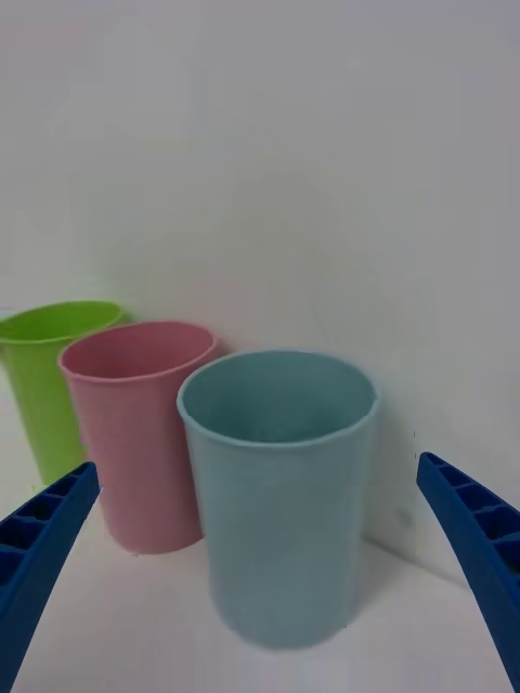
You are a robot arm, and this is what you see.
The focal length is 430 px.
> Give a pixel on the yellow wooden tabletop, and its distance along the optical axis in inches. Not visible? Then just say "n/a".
n/a
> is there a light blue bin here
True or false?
True.
